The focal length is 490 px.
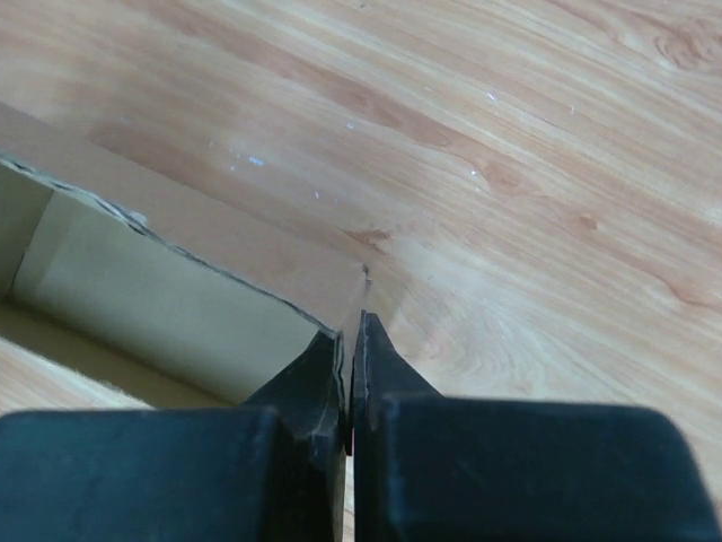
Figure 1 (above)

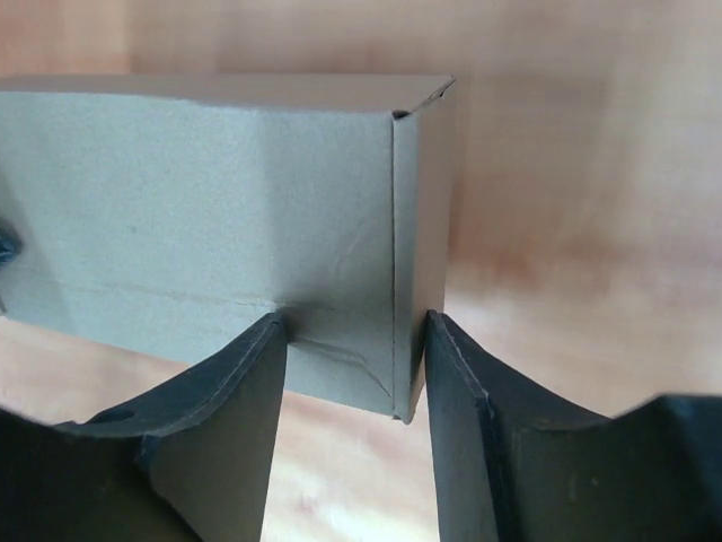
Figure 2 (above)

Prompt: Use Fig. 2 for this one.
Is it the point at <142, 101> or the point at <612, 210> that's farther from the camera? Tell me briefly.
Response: The point at <612, 210>, by depth.

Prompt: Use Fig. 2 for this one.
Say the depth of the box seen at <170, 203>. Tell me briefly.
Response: The depth is 13.9 cm.

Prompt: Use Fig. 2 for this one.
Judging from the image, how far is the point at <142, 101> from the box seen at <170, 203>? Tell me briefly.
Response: Around 2.9 cm.

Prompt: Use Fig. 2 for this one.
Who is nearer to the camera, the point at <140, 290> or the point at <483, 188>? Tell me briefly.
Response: The point at <140, 290> sits closer.

